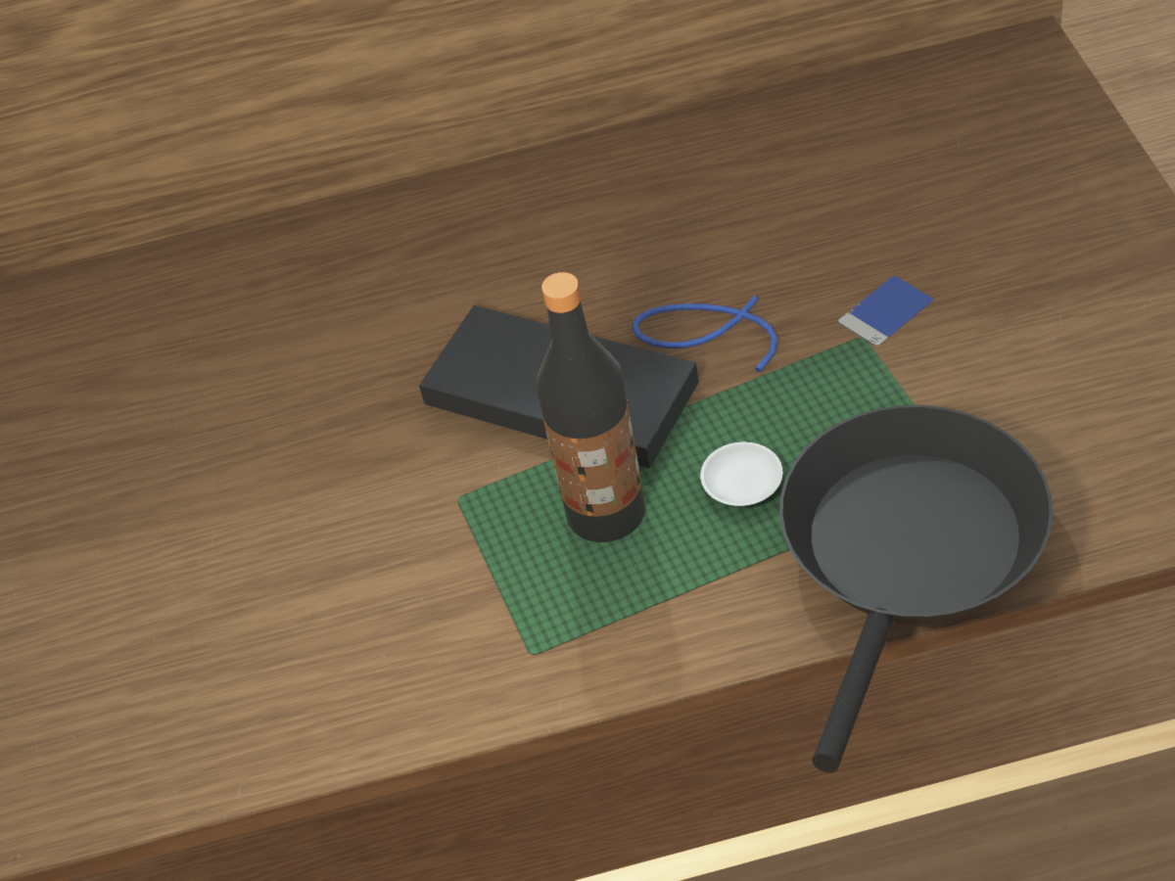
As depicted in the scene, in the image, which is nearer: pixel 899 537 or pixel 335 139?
pixel 899 537

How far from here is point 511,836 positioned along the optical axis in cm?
218.2

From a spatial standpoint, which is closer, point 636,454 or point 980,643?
point 636,454

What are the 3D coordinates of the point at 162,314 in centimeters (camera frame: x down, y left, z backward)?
(-13.7, 46.5, -197.6)

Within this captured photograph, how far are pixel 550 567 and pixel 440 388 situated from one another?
0.239 m

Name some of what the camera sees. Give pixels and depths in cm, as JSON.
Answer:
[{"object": "bowl", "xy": [741, 474], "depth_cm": 171.6}]

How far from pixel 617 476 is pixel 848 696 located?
298 mm

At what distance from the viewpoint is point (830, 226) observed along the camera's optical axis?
1926 millimetres

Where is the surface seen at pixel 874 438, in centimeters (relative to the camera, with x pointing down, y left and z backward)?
(-0.2, -27.0, -169.8)

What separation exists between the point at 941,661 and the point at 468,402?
0.793 meters

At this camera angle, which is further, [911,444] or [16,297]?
[16,297]

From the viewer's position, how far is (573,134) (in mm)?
2079

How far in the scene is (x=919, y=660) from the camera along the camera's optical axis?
2.266 metres

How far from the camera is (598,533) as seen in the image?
5.509ft

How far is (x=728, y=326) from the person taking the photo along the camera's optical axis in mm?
1843

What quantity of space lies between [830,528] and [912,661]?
2.174ft

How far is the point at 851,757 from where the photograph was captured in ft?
7.185

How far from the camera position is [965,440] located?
5.510ft
